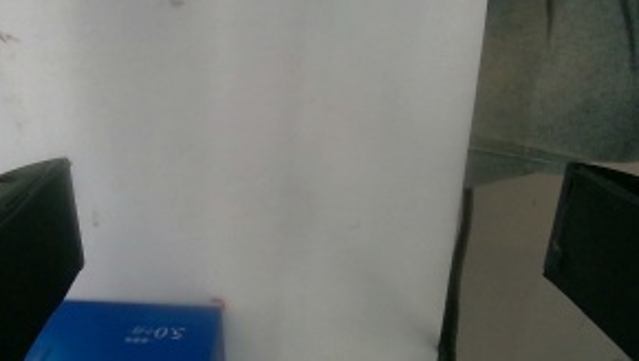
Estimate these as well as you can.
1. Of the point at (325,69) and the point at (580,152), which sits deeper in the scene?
The point at (580,152)
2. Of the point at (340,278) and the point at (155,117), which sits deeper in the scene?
The point at (340,278)
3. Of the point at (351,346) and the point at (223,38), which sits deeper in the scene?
The point at (351,346)
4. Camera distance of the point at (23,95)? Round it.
25 cm
